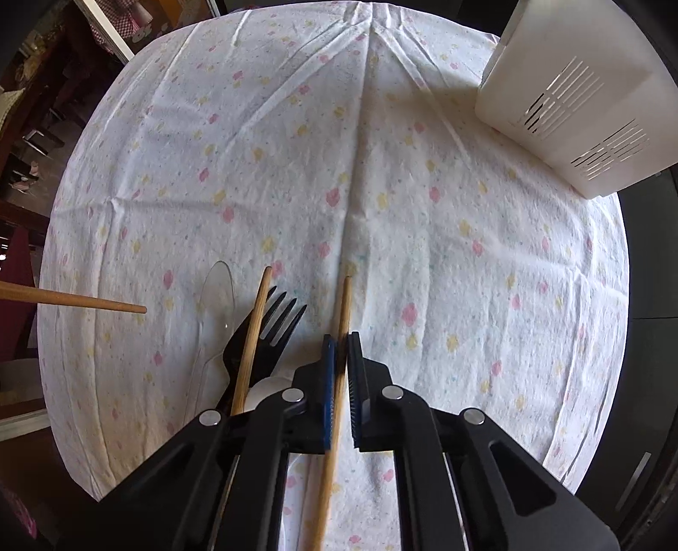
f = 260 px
**Question:** how far away is the black fork located at (x=270, y=336) from the camera in this shot
**Answer:** 5 inches

**Question:** Quick check: how far is the black fork located at (x=270, y=336) from the tabletop located at (x=381, y=190)?
**Answer:** 4 inches

**Question:** which is nearer, the tabletop located at (x=381, y=190) or point (x=330, y=347)
**Answer:** point (x=330, y=347)

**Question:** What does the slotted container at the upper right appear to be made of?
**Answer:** White plastic

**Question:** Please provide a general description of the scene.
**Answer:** A table draped with a pale, patterned cloth is viewed from above, with a dark two-fingered gripper reaching in from the bottom. Several eating utensils lie near the gripper, and a slotted container stands at the upper right. Part of a dim, cluttered room is visible beyond the table on the left.

**Question:** dist point (x=361, y=378) to point (x=330, y=347)?
**Answer:** 1 inch

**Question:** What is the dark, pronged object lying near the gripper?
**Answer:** A black fork

